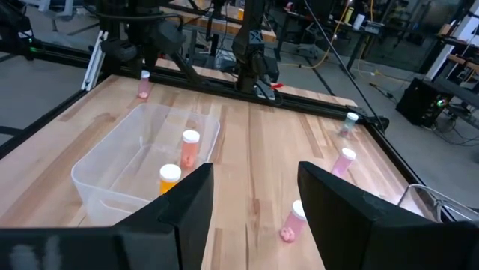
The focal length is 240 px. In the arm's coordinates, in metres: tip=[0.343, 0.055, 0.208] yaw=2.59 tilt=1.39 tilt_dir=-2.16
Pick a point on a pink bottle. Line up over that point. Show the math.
Pink bottle: at (190, 146)
Going straight down, the gripper lands: below the image
Error right in the image ~ -0.054 m
Error up in the image ~ 0.225 m
Image right, in the arm's axes = (cos(yaw), sin(yaw)) = (cos(2.59), sin(2.59)) = (-0.852, 0.524)
Image up, in the arm's axes = (-sin(yaw), cos(yaw)) = (-0.524, -0.852)
Move = error right * image right + error up * image up = -0.054 * (-0.852, 0.524) + 0.225 * (-0.524, -0.852) = (-0.072, -0.220) m
Target = tip + move = (0.343, 0.055) + (-0.072, -0.220) = (0.271, -0.165) m
Length of the move = sqrt((-0.072)**2 + (-0.220)**2) = 0.231 m
Lined up already (within 0.02 m)? 0.231 >= 0.02, so no
